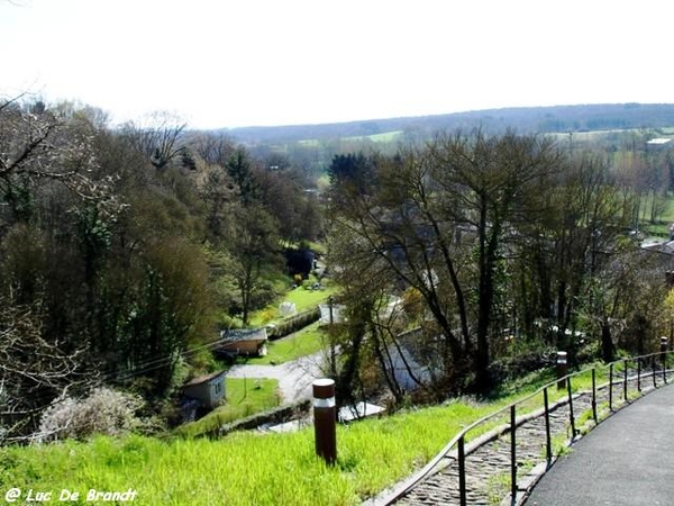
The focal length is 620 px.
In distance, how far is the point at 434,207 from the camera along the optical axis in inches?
815

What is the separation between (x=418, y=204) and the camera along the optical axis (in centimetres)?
2086

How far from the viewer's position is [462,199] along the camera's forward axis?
66.8 feet

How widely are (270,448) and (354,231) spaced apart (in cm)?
1521

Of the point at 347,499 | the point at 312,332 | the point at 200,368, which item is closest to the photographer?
the point at 347,499

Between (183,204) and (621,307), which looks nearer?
(621,307)

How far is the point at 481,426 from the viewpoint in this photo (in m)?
9.13

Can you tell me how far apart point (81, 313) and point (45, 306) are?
9.16ft

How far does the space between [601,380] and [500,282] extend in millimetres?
8866

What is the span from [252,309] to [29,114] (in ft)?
150

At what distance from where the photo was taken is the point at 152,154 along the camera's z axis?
52.8m

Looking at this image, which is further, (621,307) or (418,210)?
(621,307)

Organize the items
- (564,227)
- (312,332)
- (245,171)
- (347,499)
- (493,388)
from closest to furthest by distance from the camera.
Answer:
(347,499)
(493,388)
(564,227)
(312,332)
(245,171)

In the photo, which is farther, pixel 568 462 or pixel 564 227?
pixel 564 227

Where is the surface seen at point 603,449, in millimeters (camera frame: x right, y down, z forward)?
(3414, 2509, 7898)

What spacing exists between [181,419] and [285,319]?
20342 millimetres

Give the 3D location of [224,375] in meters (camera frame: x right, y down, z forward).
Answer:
(-6.71, 7.25, 36.69)

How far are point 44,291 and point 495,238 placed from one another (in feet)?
58.4

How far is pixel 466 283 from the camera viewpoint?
79.0 ft

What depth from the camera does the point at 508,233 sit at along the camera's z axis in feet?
69.9

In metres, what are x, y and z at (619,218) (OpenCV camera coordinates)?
(12.21, -1.48, 26.67)

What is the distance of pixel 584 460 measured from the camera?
7.28m

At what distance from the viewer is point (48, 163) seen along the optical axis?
7422mm
